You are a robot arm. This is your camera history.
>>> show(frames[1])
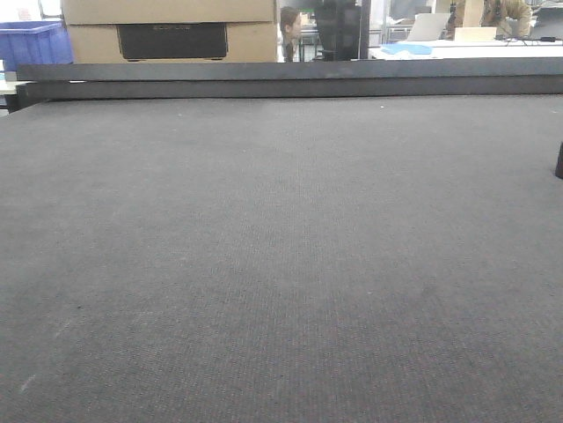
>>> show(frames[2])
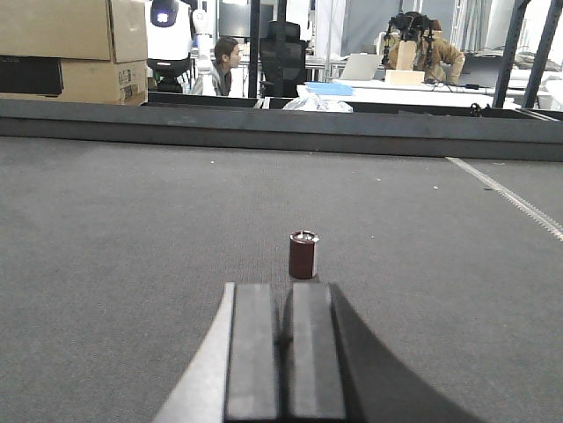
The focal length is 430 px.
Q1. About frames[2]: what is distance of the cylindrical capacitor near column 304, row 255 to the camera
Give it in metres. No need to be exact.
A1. 0.44 m

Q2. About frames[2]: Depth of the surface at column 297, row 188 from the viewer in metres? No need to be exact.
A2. 0.71 m

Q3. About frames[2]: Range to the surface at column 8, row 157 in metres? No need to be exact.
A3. 0.83 m

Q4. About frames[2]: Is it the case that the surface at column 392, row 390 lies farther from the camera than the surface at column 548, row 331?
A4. no

